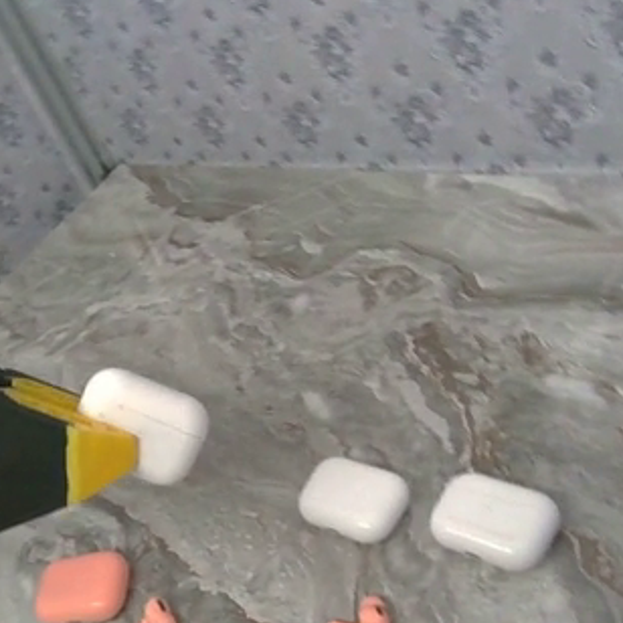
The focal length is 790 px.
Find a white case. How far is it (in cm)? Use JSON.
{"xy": [500, 522], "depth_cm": 39.2}
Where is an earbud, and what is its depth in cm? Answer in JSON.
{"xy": [373, 615], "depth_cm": 39.5}
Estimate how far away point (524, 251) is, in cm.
54.5
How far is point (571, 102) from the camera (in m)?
0.563
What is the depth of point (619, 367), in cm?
45.0
